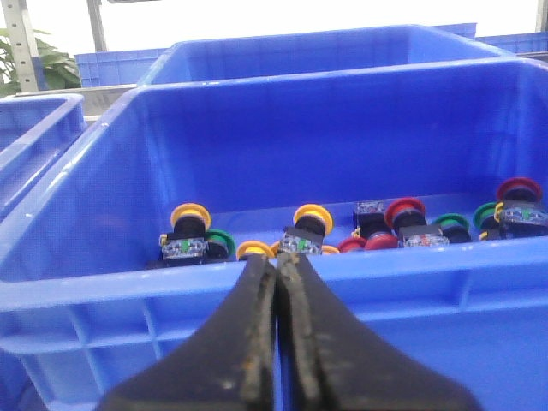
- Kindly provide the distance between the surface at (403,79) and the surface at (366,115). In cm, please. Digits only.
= 5.3
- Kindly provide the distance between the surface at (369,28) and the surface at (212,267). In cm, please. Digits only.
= 66.5
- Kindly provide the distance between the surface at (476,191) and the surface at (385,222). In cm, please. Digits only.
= 17.0
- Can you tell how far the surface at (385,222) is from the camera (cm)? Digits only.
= 41.8
